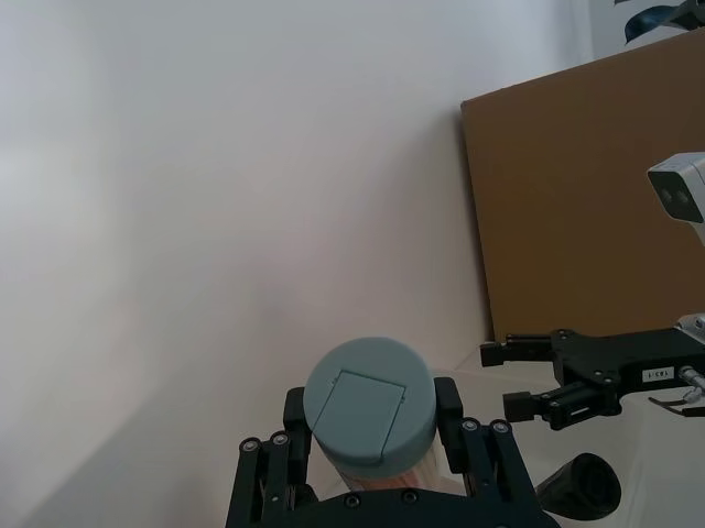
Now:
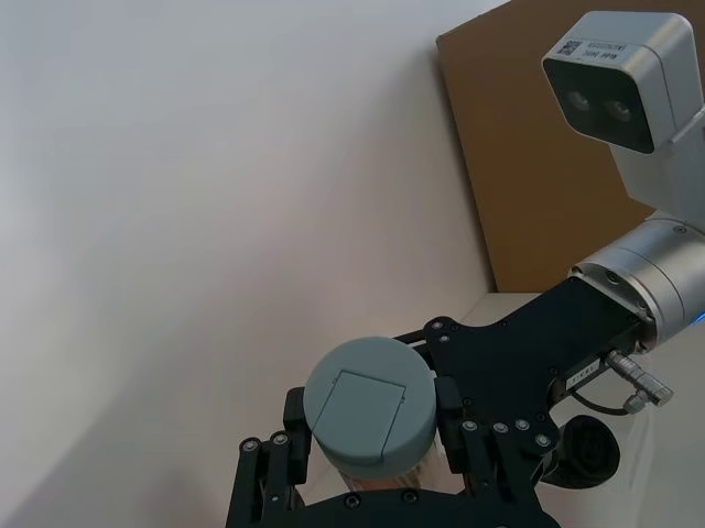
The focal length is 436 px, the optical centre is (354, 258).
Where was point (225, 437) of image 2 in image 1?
[237, 448]
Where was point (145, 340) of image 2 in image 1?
[182, 344]
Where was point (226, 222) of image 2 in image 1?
[265, 244]
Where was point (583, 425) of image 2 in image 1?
[589, 461]
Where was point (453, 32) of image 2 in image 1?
[478, 99]
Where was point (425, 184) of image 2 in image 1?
[439, 232]
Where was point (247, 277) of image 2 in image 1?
[276, 297]
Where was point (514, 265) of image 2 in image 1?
[513, 318]
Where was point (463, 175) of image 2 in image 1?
[472, 228]
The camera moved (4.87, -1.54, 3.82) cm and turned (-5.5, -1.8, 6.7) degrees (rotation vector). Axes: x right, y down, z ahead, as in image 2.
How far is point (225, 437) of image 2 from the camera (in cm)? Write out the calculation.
In image 1: (237, 448)
Lens distortion: small
Without the rotation = (237, 448) rotated by (5.5, 1.8, -6.7) degrees = (275, 410)
Parallax in x = 275 - 225 = 50 px
Pixels from centre = 275 - 354 = -79 px
Depth = (focal length × move right - pixels from centre × move ahead) / parallax = (436 × 4.87 - (-79) × 3.82) / 50 = (2123.32 - (-301.78)) / 50 = 2425.1 / 50 = 48.5 cm
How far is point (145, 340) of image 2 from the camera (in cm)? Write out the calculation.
In image 1: (182, 344)
Lens distortion: small
Without the rotation = (182, 344) rotated by (5.5, 1.8, -6.7) degrees = (209, 319)
Parallax in x = 209 - 145 = 64 px
Pixels from centre = 209 - 354 = -145 px
Depth = (focal length × move right - pixels from centre × move ahead) / parallax = (436 × 4.87 - (-145) × 3.82) / 64 = (2123.32 - (-553.9)) / 64 = 2677.22 / 64 = 41.8 cm
